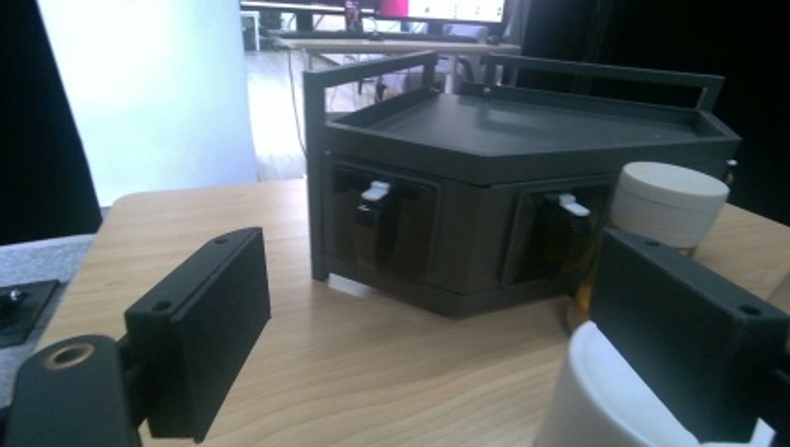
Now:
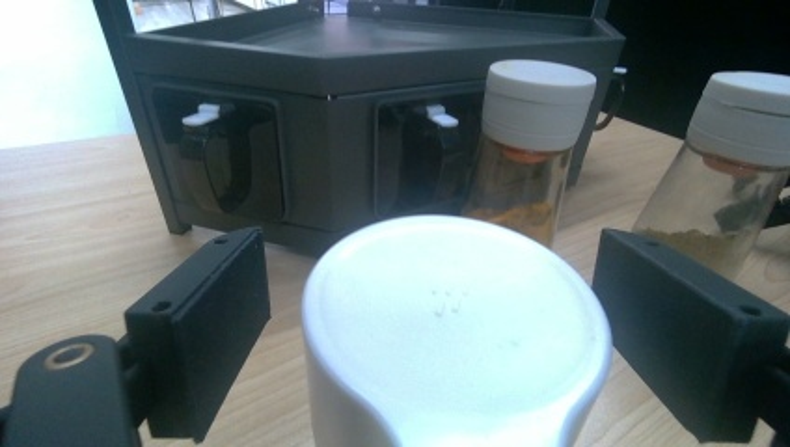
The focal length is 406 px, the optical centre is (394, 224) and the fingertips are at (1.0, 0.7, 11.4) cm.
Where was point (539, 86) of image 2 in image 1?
[675, 193]
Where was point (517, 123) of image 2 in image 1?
[650, 222]
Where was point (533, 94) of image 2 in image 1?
[669, 199]
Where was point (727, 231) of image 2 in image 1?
out of view
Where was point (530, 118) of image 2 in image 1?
[663, 218]
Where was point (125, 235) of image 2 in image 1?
[273, 277]
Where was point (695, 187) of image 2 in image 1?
out of view
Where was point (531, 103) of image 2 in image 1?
[666, 206]
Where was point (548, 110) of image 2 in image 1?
[681, 213]
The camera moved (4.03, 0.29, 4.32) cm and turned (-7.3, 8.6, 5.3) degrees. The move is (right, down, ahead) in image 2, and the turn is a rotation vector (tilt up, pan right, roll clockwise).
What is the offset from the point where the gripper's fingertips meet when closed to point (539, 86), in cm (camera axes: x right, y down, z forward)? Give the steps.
In image 1: (675, 193)
Lens distortion: small
With the camera's turn undone = (675, 193) rotated by (7.3, -8.6, -5.3) degrees = (592, 123)
Shift in x = 592 − 539 = 53 px
Pixels from centre = 592 − 394 = 198 px
Depth = (focal length × move right − pixels from centre × move ahead) ÷ shift = (406 × 4.03 − 198 × 4.32) ÷ 53 = (1636.18 − 855.36) ÷ 53 = 780.82 ÷ 53 = 14.7 cm
Right of the camera = (x − centre x) × depth ÷ focal length = (539 − 394) × 14.7 ÷ 406 = 5.2 cm
Down from the camera = (y − centre y) × depth ÷ focal length = (86 − 224) × 14.7 ÷ 406 = -5.0 cm
From the fingertips = (right, down, depth) − fingertips = (5.2, -5.0, 14.7) − (1.0, 0.7, 11.4) = (4.2, -5.7, 3.3) cm
Between the fingers? no
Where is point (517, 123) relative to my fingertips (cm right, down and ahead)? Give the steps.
In image 1: (650, 222)
Lens distortion: small
With the camera's turn undone = (650, 222) rotated by (7.3, -8.6, -5.3) degrees = (571, 153)
Shift in x = 571 − 517 = 54 px
Pixels from centre = 571 − 394 = 177 px
Depth = (focal length × move right − pixels from centre × move ahead) ÷ shift = (406 × 4.03 − 177 × 4.32) ÷ 54 = (1636.18 − 764.64) ÷ 54 = 871.54 ÷ 54 = 16.1 cm
Right of the camera = (x − centre x) × depth ÷ focal length = (517 − 394) × 16.1 ÷ 406 = 4.9 cm
Down from the camera = (y − centre y) × depth ÷ focal length = (123 − 224) × 16.1 ÷ 406 = -4.0 cm
From the fingertips = (right, down, depth) − fingertips = (4.9, -4.0, 16.1) − (1.0, 0.7, 11.4) = (3.9, -4.7, 4.7) cm
Between the fingers? no
